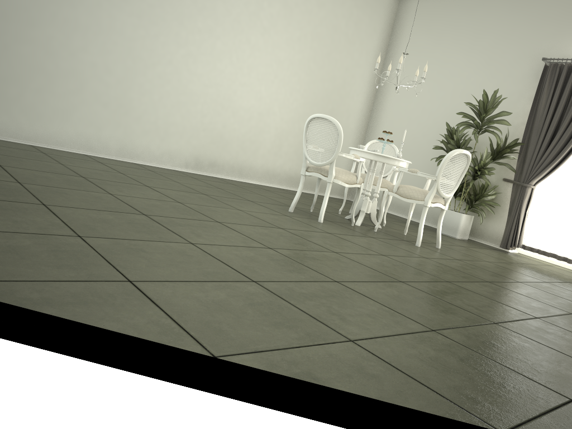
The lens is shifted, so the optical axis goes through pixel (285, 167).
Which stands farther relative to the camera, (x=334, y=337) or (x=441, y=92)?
(x=441, y=92)

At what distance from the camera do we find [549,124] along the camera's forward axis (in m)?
6.47

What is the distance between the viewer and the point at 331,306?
2.21 m

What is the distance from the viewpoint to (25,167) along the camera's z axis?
3.85 m

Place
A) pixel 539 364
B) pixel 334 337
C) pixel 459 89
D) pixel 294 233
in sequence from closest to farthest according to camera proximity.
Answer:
pixel 334 337, pixel 539 364, pixel 294 233, pixel 459 89

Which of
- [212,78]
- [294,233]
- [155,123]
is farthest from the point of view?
[212,78]

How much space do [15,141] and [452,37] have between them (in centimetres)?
646

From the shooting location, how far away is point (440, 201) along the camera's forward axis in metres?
5.13

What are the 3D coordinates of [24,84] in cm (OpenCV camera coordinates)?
(-279, -89, 526)

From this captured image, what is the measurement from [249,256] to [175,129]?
4.06m

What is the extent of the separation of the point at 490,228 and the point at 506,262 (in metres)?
1.60

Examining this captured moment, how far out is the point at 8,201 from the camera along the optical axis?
2.65 metres

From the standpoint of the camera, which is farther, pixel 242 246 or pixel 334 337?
pixel 242 246

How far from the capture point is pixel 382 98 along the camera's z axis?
8.82 meters

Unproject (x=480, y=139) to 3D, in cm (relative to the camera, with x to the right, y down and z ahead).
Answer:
(289, -42, 735)

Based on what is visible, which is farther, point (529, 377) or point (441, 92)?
point (441, 92)

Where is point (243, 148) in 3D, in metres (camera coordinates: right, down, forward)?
(-0.63, -0.28, 7.28)

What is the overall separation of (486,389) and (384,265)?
5.91 ft

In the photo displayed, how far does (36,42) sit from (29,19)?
0.76 feet

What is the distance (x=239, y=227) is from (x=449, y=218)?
4.22m

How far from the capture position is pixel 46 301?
1.53 m

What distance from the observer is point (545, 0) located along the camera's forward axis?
6.96m

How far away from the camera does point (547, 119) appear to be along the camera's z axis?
6431 mm
